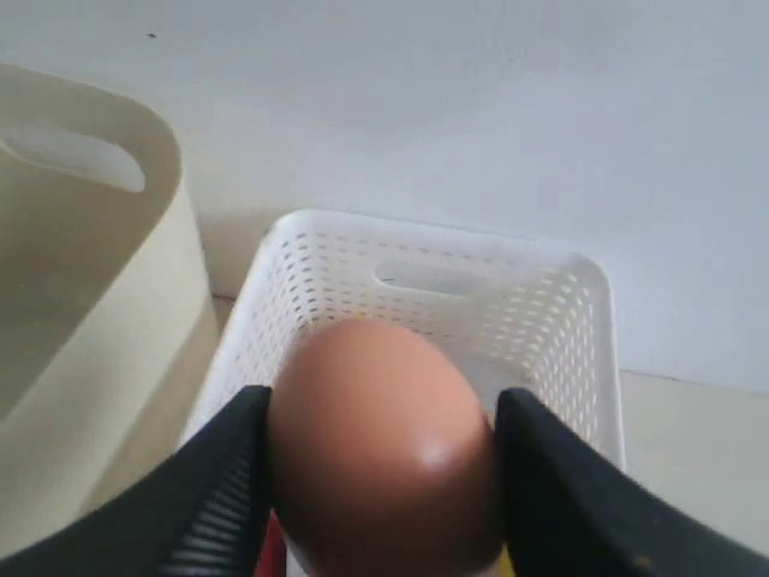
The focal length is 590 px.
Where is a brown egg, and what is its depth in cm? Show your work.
Position in the image: (382, 462)
Endpoints: (271, 456), (493, 443)
Apparent span = √((493 − 271)² + (456 − 443)²) = 222 px
Real span ≈ 3.8 cm
Depth = focal length × real span ÷ apparent span = 590 × 3.8 ÷ 222 = 10.1 cm
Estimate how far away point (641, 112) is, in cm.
18.9
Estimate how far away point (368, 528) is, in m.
0.09
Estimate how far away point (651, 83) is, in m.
0.18
